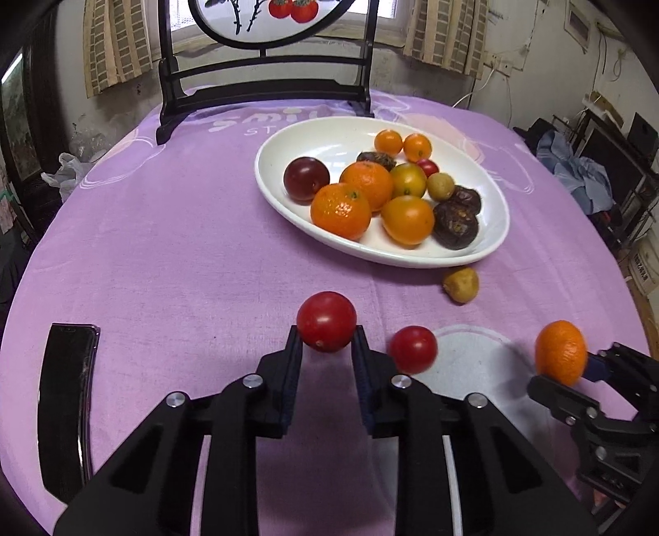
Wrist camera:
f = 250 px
Prompt: Find the distance between the surface at (254, 94) and the surface at (143, 218). [cm] Tell me briefly.
Response: Somewhere around 29.6 cm.

Prompt: camera to the surface at (416, 168) distance pls
[cm] Tell me briefly.
Response: Depth: 20.3 cm.

Prompt: Compare the surface at (454, 217) with the surface at (254, 94): which one is closer to the camera? Tell me briefly.
Response: Looks like the surface at (454, 217).

Prompt: please estimate depth for the surface at (374, 122)
[cm] Tell me briefly.
Response: 29.7 cm from the camera.

Prompt: Is the surface at (314, 259) at less than 8 cm from the camera?
Response: No.

